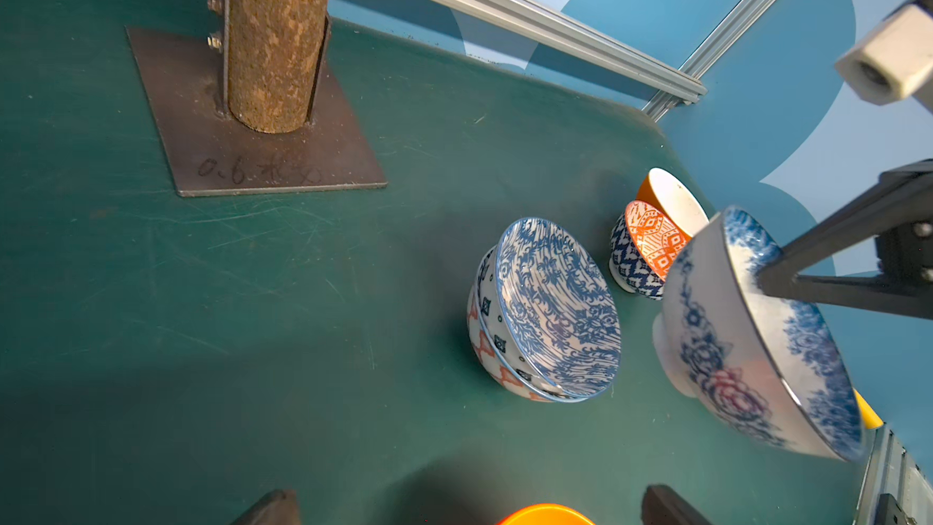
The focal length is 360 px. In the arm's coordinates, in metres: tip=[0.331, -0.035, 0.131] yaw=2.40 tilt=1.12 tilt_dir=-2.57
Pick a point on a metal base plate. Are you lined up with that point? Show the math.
Metal base plate: at (226, 159)
Spot straight below the gripper: (364, 515)
Gap right in the picture ≈ -0.122 m
Gap up in the picture ≈ 0.184 m
Picture right, in the arm's axes = (cos(yaw), sin(yaw)) = (cos(2.40), sin(2.40)) = (-0.737, 0.675)
Picture up, in the arm's axes = (-sin(yaw), cos(yaw)) = (-0.675, -0.737)
Move = gap right × picture right + gap up × picture up = -0.122 × (-0.737, 0.675) + 0.184 × (-0.675, -0.737) = (-0.034, -0.218) m
Target = tip + move = (0.331, -0.035) + (-0.034, -0.218) = (0.297, -0.253) m
Distance to move = √((-0.034)² + (-0.218)²) = 0.221 m
Lined up (within 0.02 m)? 0.221 ≥ 0.02, so no
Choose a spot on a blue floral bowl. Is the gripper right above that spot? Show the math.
Blue floral bowl: at (748, 351)
Spot straight below the gripper: (364, 515)
Gap right in the picture ≈ 0.113 m
Gap up in the picture ≈ 0.050 m
Picture right, in the arm's axes = (cos(yaw), sin(yaw)) = (cos(2.40), sin(2.40)) = (-0.737, 0.675)
Picture up, in the arm's axes = (-sin(yaw), cos(yaw)) = (-0.675, -0.737)
Move = gap right × picture right + gap up × picture up = 0.113 × (-0.737, 0.675) + 0.050 × (-0.675, -0.737) = (-0.117, 0.039) m
Target = tip + move = (0.331, -0.035) + (-0.117, 0.039) = (0.214, 0.004) m
Distance to move = √((-0.117)² + 0.039²) = 0.123 m
Lined up (within 0.02 m)? 0.123 ≥ 0.02, so no
